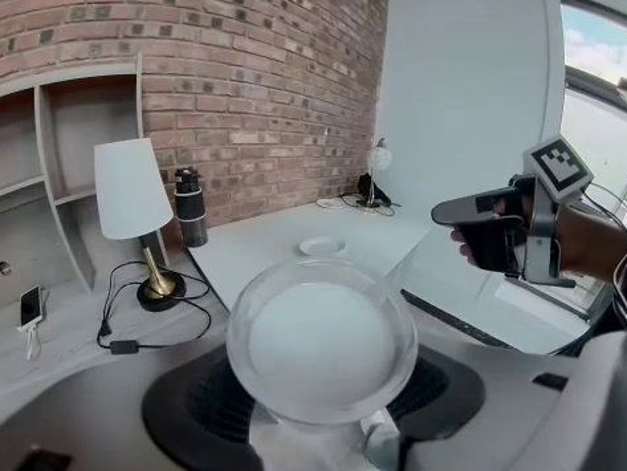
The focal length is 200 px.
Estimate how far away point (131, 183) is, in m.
0.287
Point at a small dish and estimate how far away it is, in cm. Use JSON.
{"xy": [321, 246], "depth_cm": 70.4}
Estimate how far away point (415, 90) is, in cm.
107.7
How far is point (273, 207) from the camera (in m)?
0.950
